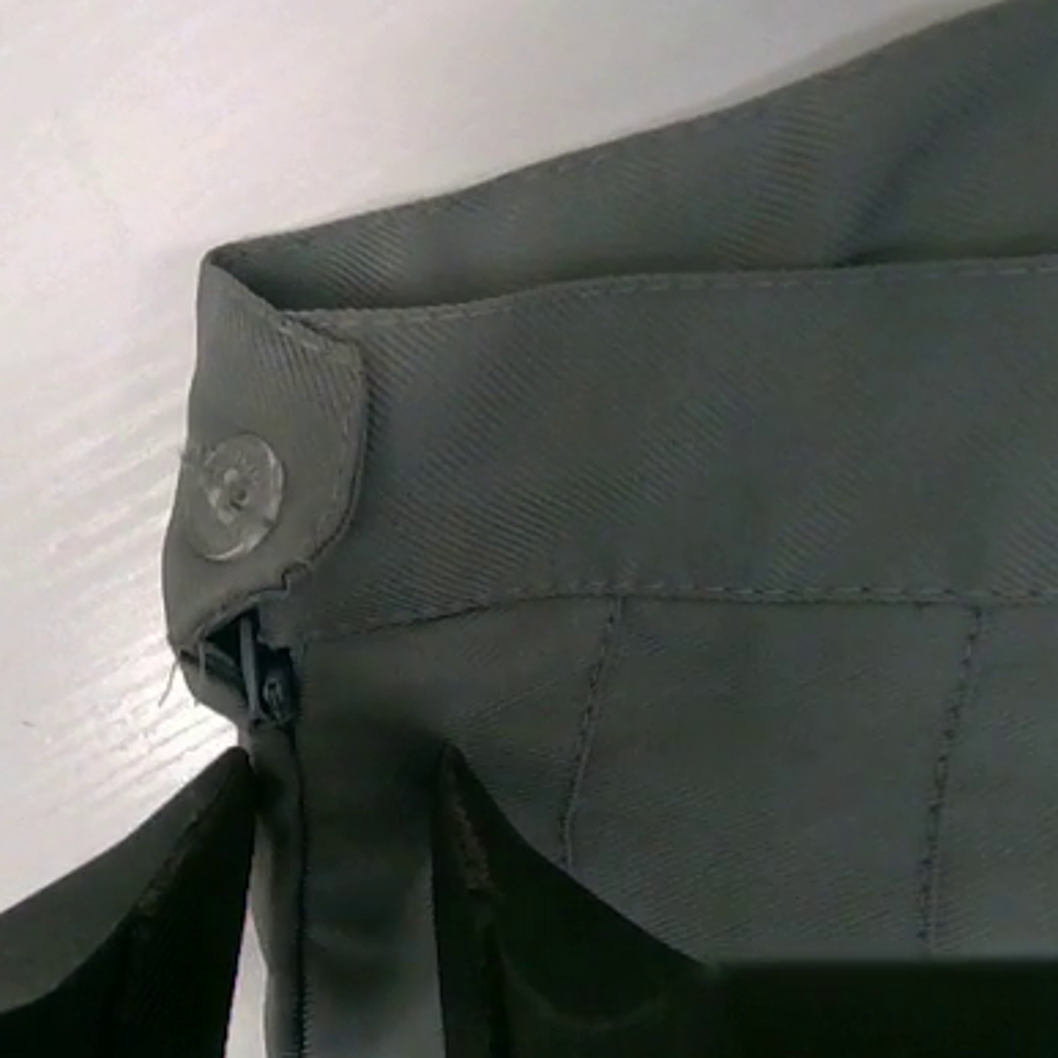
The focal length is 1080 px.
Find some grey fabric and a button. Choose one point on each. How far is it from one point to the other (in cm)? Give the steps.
Grey fabric: at (796, 490), depth ~ 12.7 cm
Button: at (236, 496), depth ~ 13.4 cm
Gap in the image plane ~ 6.7 cm
Depth gap = 13.4 - 12.7 = 0.7 cm
Distance = sqrt(gap in the image plane**2 + depth gap**2) = sqrt(6.7**2 + 0.7**2) = 6.7 cm
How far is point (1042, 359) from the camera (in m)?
0.121
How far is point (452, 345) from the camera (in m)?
0.125
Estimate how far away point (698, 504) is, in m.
0.128
